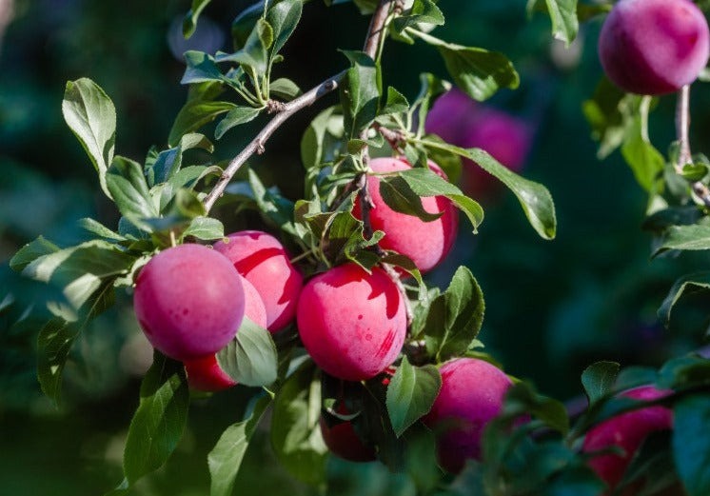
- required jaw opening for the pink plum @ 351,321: 0.04 meters
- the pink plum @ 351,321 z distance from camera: 0.48 meters
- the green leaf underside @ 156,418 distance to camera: 0.47 meters
